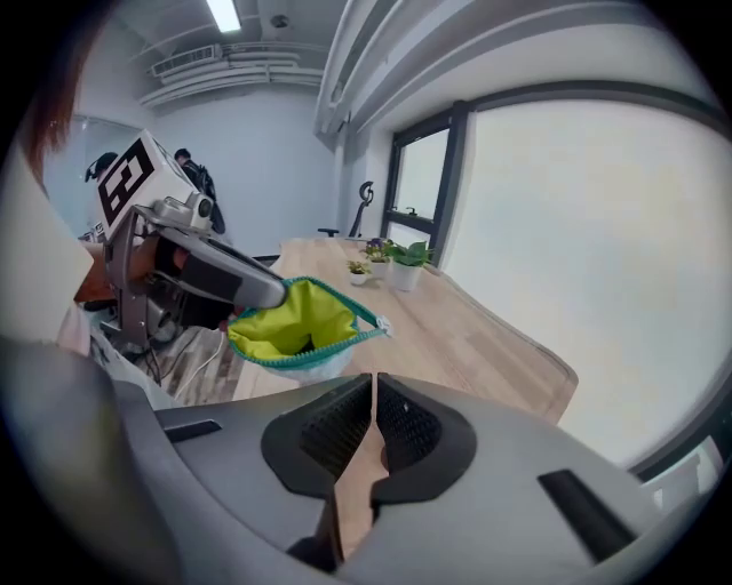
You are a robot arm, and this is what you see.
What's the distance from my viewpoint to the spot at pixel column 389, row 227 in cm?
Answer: 195.9
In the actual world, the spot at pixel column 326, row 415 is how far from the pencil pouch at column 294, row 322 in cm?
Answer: 9.5
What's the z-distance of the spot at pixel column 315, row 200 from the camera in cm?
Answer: 242.4
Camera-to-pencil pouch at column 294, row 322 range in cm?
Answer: 14.2
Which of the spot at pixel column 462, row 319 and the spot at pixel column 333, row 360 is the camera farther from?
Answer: spot at pixel column 462, row 319
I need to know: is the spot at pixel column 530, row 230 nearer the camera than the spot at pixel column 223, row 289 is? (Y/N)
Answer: N
